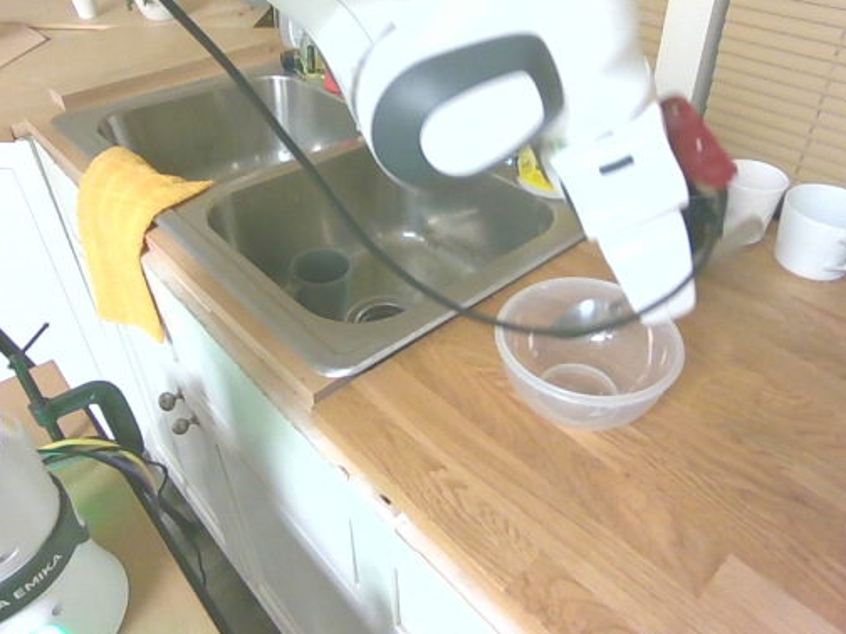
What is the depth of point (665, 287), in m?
0.41
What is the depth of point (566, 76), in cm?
36.8
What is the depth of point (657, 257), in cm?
39.8
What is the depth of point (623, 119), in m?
0.39
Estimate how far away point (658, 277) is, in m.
0.41
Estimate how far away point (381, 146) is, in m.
0.36
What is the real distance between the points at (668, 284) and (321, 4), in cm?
28.1
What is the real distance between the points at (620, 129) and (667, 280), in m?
0.10
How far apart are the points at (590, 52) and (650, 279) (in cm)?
14.2
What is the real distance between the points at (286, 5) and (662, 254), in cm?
27.8
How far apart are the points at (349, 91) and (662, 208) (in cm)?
20.4
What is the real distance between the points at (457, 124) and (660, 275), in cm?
16.1
